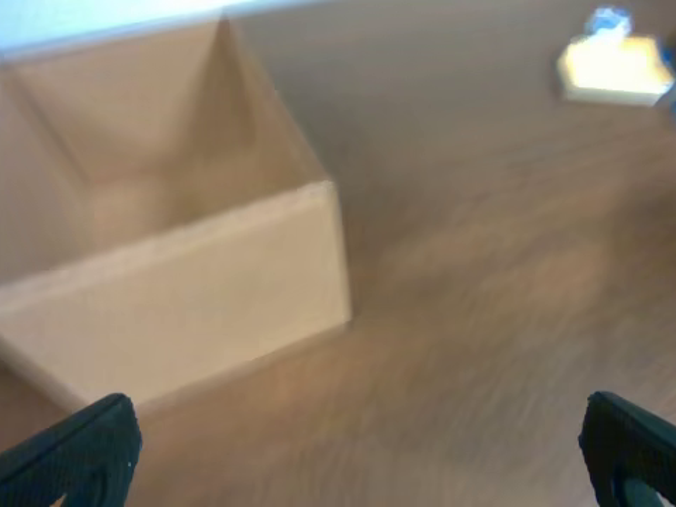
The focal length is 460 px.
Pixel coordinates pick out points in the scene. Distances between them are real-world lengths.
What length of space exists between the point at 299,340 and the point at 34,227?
14.6 cm

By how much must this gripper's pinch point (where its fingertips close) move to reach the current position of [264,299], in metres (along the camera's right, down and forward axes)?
(-0.038, -0.013, 0.114)

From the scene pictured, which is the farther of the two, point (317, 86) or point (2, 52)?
point (2, 52)

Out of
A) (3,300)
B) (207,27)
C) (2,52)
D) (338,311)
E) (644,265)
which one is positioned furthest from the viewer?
(2,52)

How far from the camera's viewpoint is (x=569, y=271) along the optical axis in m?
0.27

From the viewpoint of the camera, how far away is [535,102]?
15.46 inches

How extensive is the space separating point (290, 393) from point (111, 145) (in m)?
0.22

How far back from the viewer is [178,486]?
0.21 m

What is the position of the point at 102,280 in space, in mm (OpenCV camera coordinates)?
(-84, 10, 168)

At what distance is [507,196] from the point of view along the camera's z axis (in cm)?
31.8

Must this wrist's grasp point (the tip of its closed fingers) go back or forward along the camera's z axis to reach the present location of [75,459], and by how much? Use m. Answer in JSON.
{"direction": "back", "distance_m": 0.018}

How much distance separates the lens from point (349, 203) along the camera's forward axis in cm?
32.3

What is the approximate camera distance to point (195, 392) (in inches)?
9.37

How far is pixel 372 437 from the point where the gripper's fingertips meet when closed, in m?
0.13

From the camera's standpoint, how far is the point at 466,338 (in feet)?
0.81

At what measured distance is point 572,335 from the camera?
9.57 inches

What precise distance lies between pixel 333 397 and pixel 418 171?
0.606 ft

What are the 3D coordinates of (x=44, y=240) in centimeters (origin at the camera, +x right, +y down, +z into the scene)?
(-15.4, -0.7, 24.8)

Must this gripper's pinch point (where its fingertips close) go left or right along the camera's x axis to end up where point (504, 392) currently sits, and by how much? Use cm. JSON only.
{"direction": "right", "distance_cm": 8.0}

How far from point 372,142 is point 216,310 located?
0.710ft

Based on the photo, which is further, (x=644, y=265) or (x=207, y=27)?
(x=207, y=27)

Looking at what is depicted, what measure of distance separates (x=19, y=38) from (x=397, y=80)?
41.4cm

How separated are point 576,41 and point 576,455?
0.43 meters

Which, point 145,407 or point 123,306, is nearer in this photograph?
point 123,306

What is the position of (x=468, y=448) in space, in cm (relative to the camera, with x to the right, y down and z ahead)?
(6.1, 9.1, 21.0)

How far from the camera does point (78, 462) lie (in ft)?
0.26

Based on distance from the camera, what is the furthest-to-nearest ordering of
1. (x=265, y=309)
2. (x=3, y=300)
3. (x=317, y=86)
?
(x=317, y=86)
(x=265, y=309)
(x=3, y=300)
